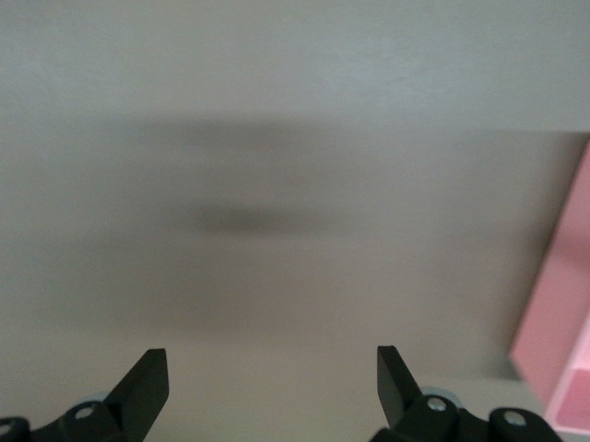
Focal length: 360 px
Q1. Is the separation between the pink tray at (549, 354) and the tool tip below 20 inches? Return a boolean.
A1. True

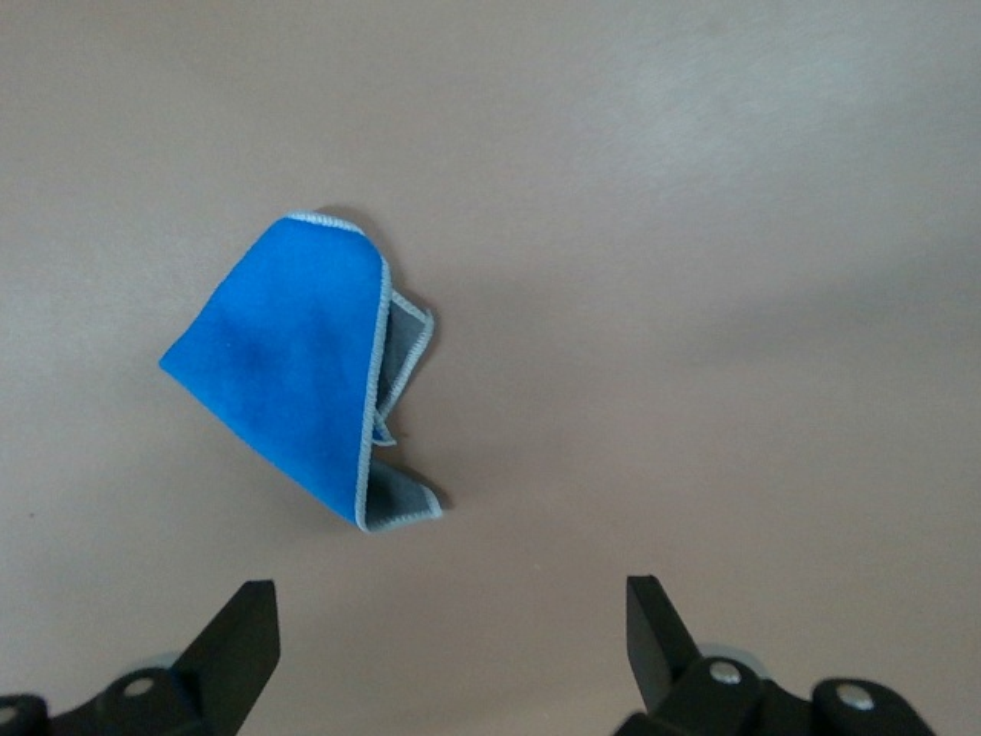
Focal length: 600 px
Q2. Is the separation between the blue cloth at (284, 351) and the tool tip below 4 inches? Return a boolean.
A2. False

